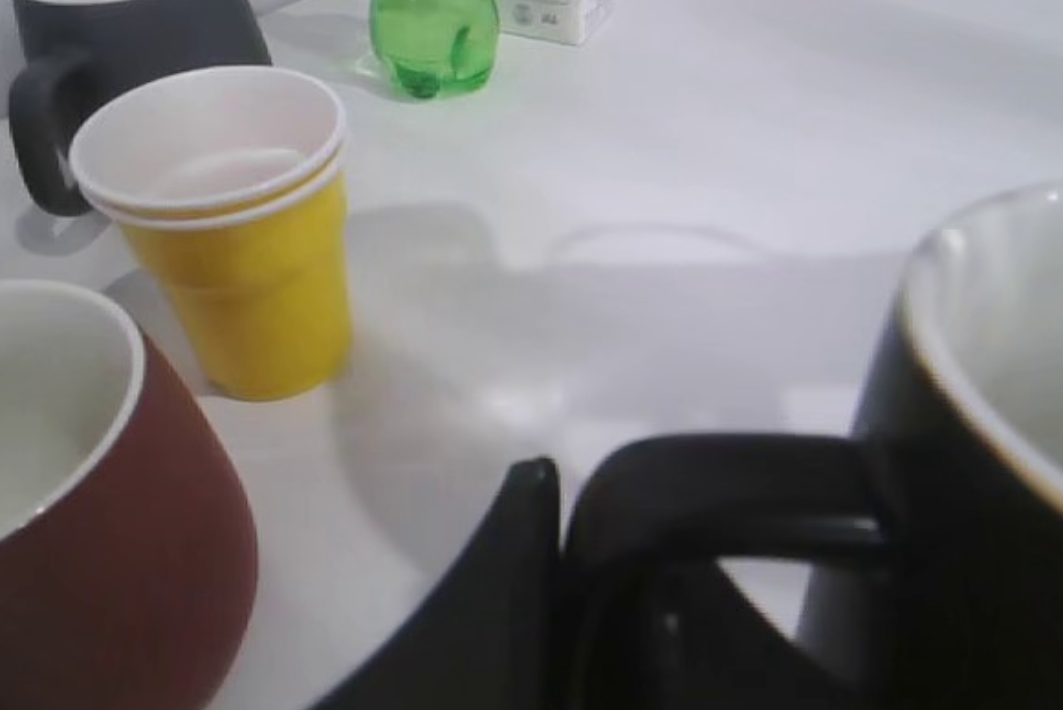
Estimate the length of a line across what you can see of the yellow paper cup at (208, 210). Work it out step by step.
Actual span ≈ 9.5 cm
Edge pixels: (205, 69), (213, 384)
Apparent span = √((213 − 205)² + (384 − 69)²) = 315 px
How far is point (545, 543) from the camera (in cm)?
9.4
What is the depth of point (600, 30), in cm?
47.8
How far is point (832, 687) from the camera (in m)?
0.071
